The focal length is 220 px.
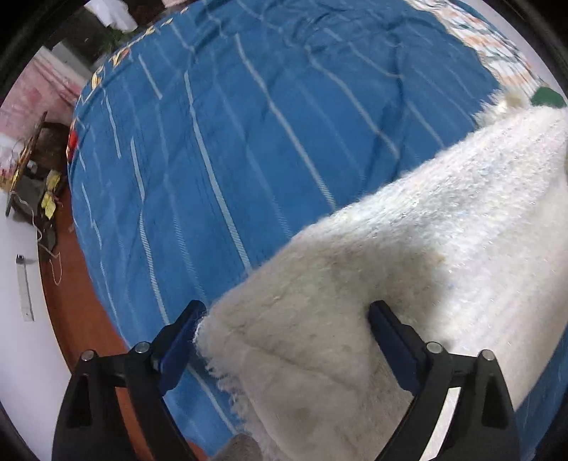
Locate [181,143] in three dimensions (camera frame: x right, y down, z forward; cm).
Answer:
(-8.6, -8.0, 15.3)

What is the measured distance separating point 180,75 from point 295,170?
0.187 metres

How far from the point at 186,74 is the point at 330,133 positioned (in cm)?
17.7

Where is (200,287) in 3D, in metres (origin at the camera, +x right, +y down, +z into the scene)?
(-0.056, 0.032, 0.134)

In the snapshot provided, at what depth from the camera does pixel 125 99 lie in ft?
0.572

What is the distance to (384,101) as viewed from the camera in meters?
0.145

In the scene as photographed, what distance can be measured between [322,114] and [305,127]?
2.0 cm

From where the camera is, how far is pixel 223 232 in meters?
0.138

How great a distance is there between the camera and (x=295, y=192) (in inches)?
5.42

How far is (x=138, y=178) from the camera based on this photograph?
0.153 metres

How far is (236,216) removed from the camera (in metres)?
0.139

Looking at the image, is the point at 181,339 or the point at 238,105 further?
the point at 238,105

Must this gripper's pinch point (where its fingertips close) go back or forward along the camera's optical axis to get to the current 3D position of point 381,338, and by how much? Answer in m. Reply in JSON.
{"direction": "back", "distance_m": 0.038}

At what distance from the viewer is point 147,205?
0.148 m

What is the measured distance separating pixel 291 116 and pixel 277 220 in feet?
0.277

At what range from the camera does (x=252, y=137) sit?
14.8 centimetres

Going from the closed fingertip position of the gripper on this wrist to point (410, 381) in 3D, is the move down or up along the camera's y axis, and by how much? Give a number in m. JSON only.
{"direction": "down", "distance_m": 0.021}

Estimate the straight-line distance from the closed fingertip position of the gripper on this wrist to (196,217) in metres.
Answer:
0.081

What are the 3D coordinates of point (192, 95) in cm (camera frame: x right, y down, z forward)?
(-8.9, -13.8, 16.2)

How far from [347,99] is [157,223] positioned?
181 mm

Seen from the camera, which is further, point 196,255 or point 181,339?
point 196,255

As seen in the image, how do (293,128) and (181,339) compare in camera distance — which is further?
(293,128)

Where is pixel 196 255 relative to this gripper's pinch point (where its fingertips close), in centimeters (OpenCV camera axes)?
(-5.9, -2.4, 0.7)

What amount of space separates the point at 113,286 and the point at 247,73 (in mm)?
231

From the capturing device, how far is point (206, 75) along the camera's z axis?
0.166 m
